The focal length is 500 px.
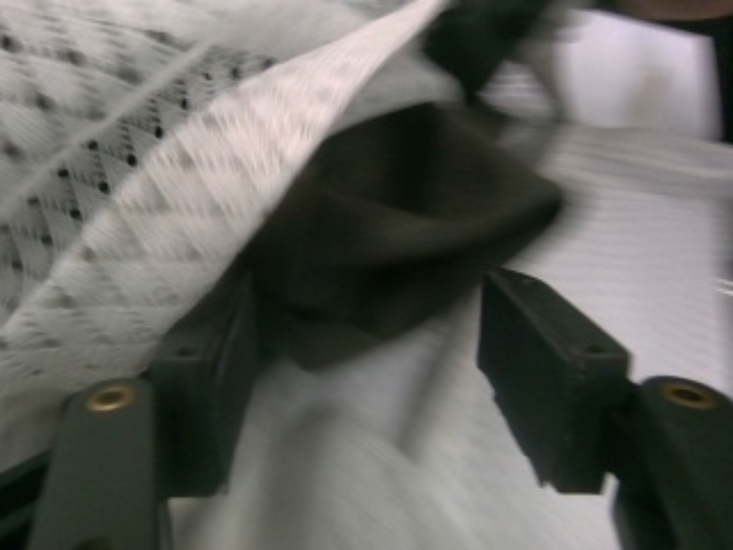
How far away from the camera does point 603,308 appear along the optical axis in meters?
0.192

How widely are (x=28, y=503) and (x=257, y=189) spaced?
2.37 inches

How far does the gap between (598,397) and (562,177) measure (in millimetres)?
185

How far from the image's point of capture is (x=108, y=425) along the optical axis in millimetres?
63

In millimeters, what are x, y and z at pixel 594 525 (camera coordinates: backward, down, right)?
(-147, 71, 64)

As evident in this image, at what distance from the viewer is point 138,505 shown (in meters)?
0.052

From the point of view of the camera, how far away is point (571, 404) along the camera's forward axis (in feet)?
0.236

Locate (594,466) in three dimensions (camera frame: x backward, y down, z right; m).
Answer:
(-0.076, 0.028, 0.033)

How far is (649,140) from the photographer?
262 millimetres

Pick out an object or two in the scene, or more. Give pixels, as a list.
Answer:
- dark garment (385, 230)
- mesh (65, 173)

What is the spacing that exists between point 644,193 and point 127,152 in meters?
0.223

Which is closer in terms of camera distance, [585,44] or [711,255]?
[711,255]

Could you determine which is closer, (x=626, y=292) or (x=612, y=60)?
(x=626, y=292)

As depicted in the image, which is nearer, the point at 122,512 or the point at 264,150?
the point at 122,512

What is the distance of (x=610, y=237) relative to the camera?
0.708 ft

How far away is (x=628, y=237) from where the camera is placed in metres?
0.217

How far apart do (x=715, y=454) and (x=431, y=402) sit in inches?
4.29

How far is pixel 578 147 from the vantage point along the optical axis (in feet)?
0.832
